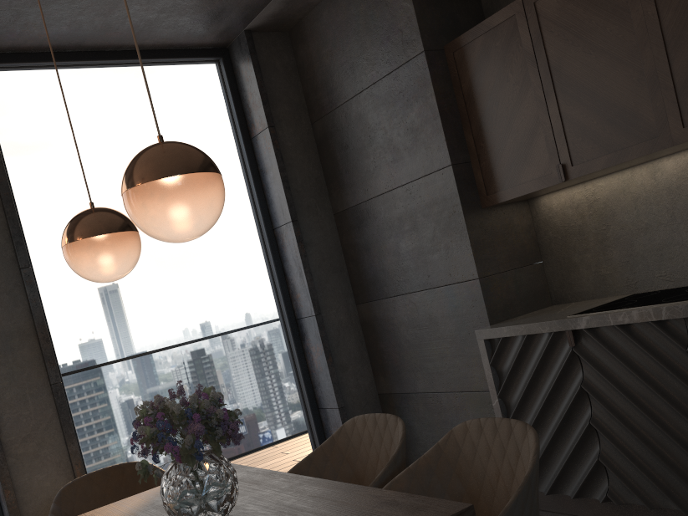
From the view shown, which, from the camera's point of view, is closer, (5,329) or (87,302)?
(5,329)

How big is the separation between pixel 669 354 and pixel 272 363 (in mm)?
2565

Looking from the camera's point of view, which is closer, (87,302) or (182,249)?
(87,302)

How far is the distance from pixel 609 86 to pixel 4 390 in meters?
3.15

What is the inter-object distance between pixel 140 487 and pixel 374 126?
92.8 inches

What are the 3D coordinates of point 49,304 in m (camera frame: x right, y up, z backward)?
(-1.61, -0.26, -4.09)

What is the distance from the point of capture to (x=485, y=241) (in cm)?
386

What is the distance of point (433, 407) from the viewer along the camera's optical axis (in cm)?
430

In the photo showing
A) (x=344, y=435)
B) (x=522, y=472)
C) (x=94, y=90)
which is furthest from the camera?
(x=94, y=90)

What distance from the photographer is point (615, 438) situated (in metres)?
3.12

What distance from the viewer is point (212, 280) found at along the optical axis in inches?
181

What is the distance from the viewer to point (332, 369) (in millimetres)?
4592

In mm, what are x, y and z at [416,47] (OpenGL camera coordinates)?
(377, 1081, -3890)

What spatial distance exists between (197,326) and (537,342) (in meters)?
2.09

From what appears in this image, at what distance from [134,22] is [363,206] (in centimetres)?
163

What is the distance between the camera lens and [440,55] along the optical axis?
3898 mm

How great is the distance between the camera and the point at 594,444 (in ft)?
10.6

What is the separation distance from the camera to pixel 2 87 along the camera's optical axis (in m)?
4.16

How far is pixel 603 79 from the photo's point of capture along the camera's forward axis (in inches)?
124

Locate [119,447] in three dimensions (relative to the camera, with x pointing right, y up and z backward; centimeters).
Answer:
(-126, -107, -414)

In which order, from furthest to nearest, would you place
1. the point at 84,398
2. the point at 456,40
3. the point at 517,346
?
the point at 84,398 > the point at 456,40 > the point at 517,346

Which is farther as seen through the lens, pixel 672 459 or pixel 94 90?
pixel 94 90

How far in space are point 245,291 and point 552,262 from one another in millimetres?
1908
